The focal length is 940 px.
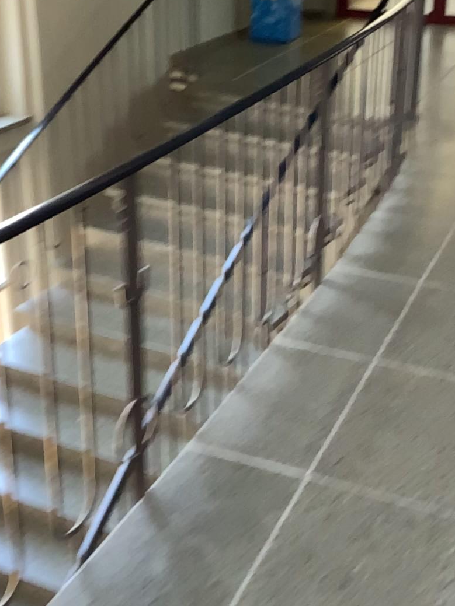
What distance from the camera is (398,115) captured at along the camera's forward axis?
4847mm

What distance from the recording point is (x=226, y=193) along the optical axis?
281cm

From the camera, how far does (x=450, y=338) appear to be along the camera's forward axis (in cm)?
335

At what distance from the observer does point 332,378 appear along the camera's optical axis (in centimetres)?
310

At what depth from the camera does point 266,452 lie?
2.73 meters

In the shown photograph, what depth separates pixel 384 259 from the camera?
4.03m

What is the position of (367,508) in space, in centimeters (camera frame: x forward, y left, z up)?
(250, -36, -53)

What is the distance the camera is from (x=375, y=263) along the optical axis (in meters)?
3.98

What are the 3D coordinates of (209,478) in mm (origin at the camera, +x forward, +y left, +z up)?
(2641, 49, -479)

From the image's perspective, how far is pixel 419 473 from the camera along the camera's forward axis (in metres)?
2.63

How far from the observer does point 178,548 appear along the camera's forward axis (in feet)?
7.83

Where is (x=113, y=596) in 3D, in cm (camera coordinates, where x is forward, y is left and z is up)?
(224, 26, -67)
